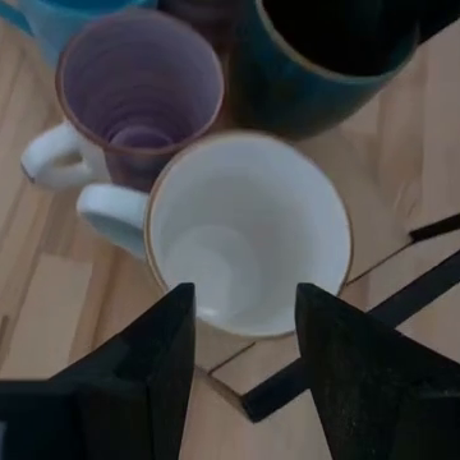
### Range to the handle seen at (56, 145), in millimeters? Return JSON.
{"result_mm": 212}

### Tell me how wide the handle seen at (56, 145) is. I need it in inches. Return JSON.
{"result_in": 1.2}

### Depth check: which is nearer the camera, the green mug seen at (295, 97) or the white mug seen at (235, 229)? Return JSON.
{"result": "green mug"}

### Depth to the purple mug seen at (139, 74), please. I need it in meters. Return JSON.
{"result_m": 0.256}

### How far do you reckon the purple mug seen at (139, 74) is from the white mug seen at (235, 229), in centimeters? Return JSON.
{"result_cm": 11.8}

